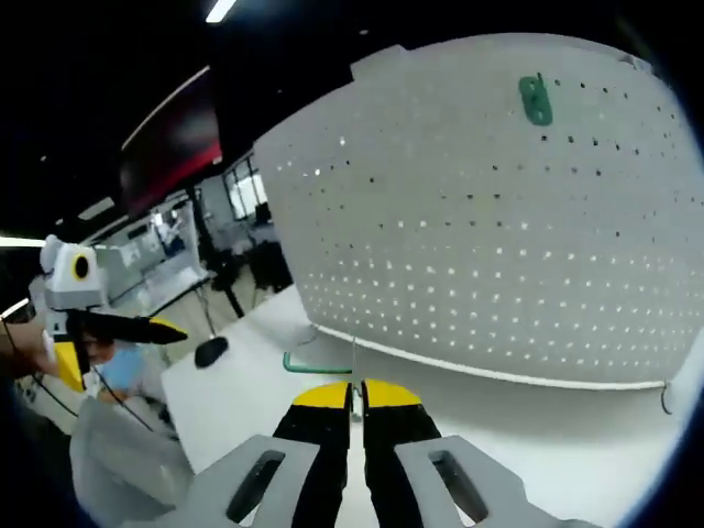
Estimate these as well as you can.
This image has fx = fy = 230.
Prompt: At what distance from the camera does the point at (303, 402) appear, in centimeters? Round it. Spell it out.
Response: eight centimetres

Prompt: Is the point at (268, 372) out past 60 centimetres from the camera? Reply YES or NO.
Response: NO

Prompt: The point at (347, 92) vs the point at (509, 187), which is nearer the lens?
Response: the point at (509, 187)

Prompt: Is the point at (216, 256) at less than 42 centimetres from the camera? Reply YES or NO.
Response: NO

